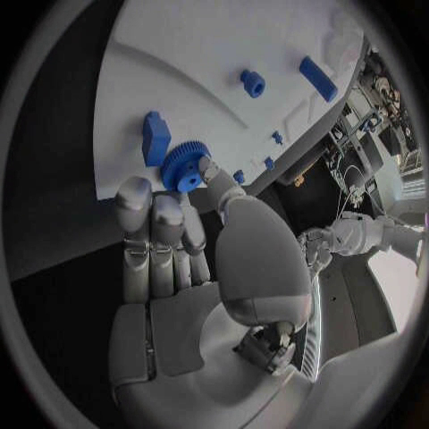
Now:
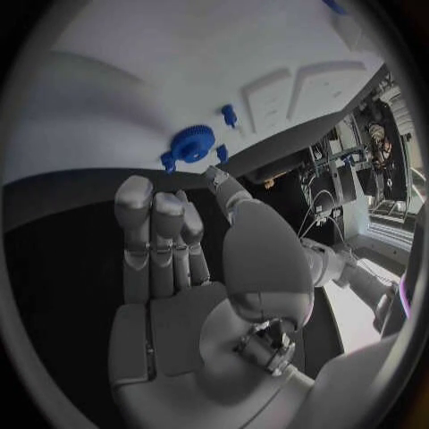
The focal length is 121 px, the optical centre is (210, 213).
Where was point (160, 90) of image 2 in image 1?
[248, 134]
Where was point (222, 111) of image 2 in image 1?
[271, 137]
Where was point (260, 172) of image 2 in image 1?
[289, 172]
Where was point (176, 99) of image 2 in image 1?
[253, 137]
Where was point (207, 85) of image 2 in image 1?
[267, 127]
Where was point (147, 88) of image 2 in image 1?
[243, 134]
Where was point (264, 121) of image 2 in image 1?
[293, 133]
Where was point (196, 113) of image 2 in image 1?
[259, 143]
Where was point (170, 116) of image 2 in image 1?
[247, 147]
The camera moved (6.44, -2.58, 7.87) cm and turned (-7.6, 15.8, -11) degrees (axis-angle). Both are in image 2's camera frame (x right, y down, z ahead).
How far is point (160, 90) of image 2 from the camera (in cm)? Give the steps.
Same point in image 1: (248, 134)
Lens distortion: too large to triangulate
Depth ≈ 6.6 cm
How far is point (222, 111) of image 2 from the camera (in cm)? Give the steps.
Same point in image 1: (271, 137)
Lens distortion: too large to triangulate
Depth ≈ 11.2 cm
